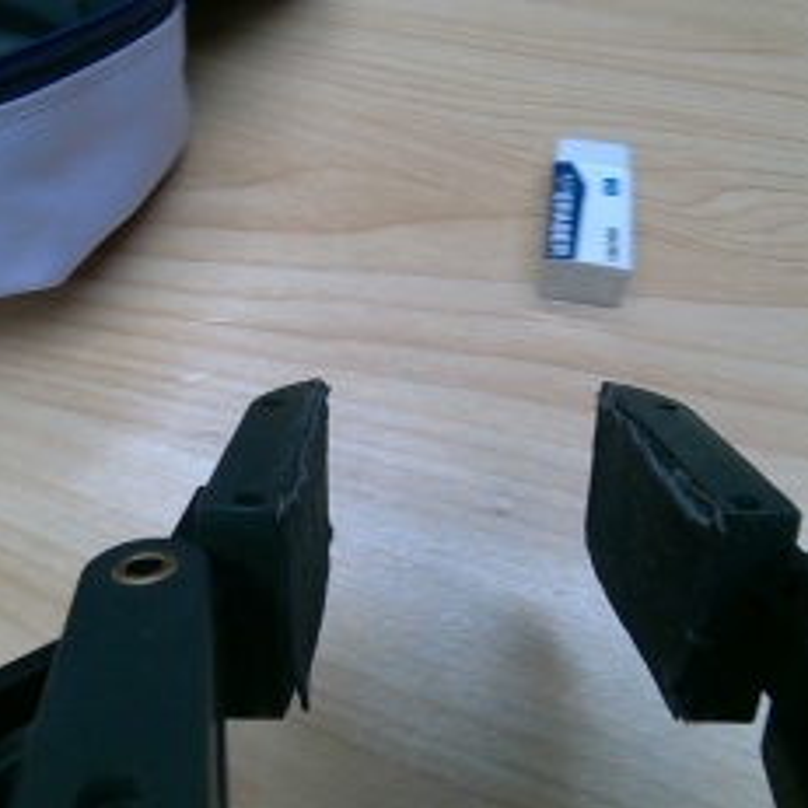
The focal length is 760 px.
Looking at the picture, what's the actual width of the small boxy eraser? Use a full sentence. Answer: The small boxy eraser has a width of 0.017 meters.
